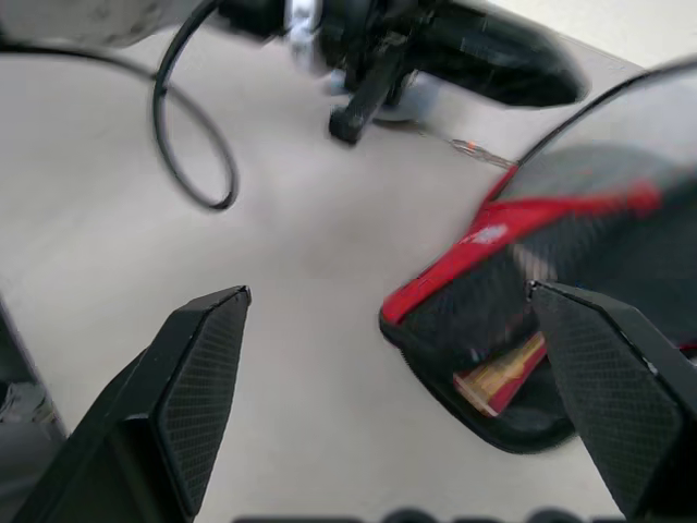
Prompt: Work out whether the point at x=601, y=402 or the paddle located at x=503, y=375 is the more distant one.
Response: Farther: the paddle located at x=503, y=375

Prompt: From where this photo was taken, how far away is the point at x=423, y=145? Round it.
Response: The depth is 36 cm.

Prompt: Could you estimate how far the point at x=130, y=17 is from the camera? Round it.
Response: Roughly 18 cm from the viewpoint.

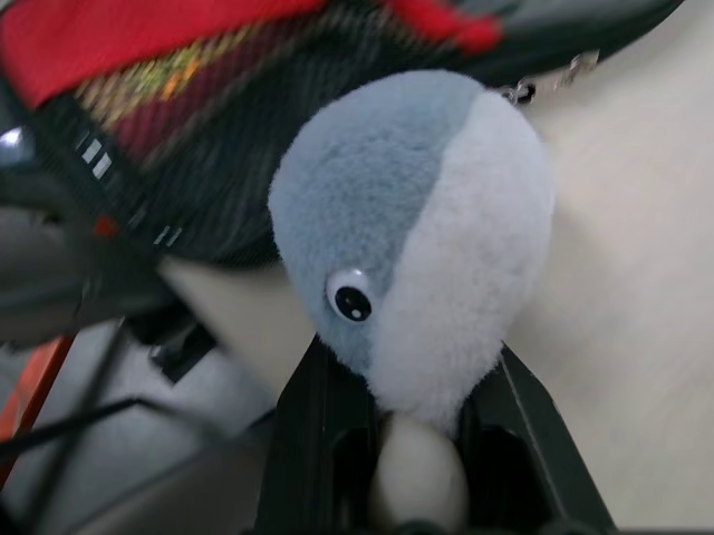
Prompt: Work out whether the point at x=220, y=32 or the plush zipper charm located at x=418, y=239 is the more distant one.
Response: Farther: the point at x=220, y=32

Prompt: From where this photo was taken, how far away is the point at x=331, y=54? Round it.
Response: The depth is 14 cm.

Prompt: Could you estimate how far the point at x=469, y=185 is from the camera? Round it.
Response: Roughly 6 cm from the viewpoint.

